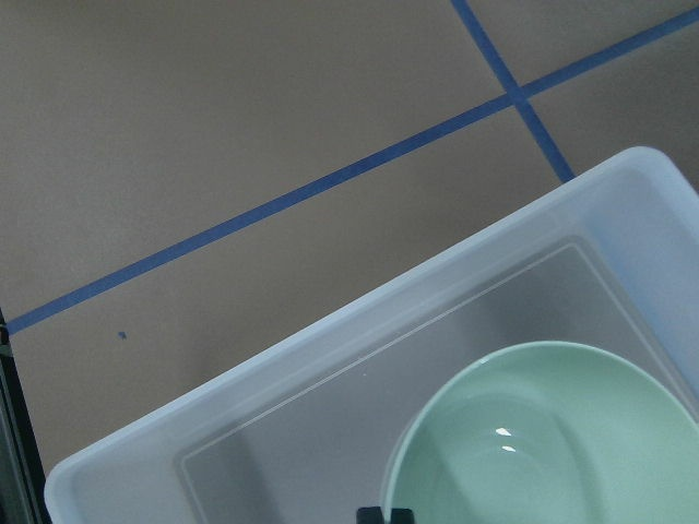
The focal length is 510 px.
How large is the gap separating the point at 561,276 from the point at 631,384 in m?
0.129

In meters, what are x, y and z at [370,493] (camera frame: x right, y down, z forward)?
(0.012, 0.137, 0.303)

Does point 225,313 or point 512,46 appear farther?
point 512,46

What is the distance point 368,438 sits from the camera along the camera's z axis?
1.022ft

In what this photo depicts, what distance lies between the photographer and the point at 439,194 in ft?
1.132

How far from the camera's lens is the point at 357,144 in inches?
14.19

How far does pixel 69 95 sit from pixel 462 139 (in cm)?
30.5

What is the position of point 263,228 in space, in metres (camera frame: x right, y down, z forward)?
(-0.060, -0.025, 0.353)

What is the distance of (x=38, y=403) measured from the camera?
34.3 centimetres

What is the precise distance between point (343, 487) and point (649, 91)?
13.00 inches

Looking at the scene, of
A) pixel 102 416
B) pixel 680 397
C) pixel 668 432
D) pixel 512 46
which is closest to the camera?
pixel 668 432

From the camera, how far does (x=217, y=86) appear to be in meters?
0.384

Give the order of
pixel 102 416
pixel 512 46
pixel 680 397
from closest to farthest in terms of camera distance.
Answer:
1. pixel 680 397
2. pixel 102 416
3. pixel 512 46

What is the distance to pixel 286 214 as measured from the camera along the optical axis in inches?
13.94

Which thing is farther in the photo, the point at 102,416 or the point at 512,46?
the point at 512,46

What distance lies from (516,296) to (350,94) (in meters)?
0.185

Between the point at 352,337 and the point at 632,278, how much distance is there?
0.174m

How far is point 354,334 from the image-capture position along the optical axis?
11.98 inches

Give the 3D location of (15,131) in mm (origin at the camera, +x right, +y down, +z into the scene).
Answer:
(-261, -105, 396)

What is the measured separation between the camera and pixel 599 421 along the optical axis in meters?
0.216

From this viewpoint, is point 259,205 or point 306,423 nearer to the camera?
point 306,423

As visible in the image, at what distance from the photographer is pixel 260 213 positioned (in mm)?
356

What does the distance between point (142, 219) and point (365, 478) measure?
234mm
